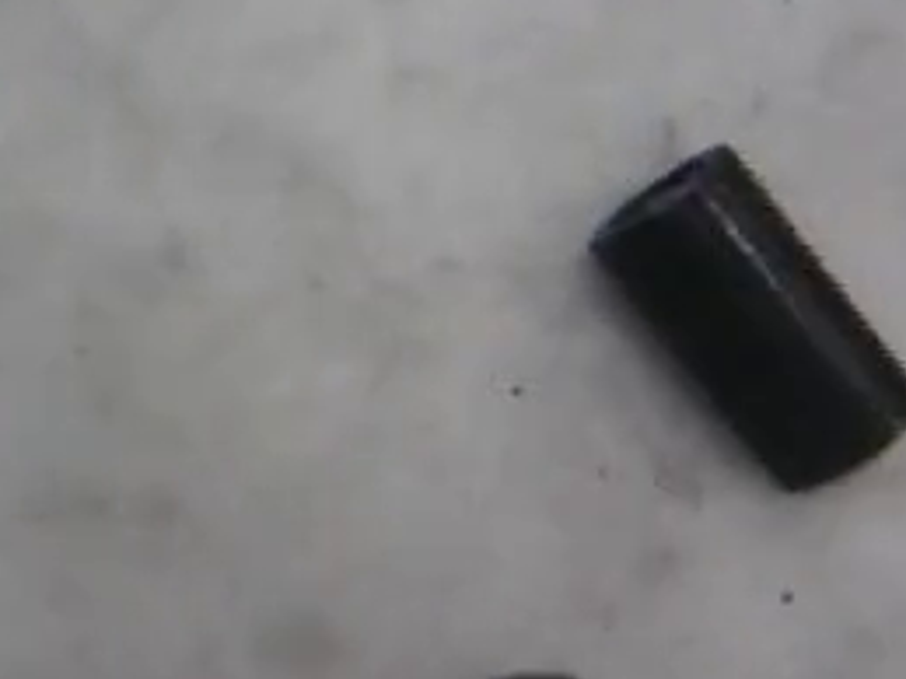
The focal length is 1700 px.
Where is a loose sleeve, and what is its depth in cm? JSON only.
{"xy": [753, 313], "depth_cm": 17.5}
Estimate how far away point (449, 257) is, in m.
0.189
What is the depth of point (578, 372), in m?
0.190
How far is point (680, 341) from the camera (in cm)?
17.9
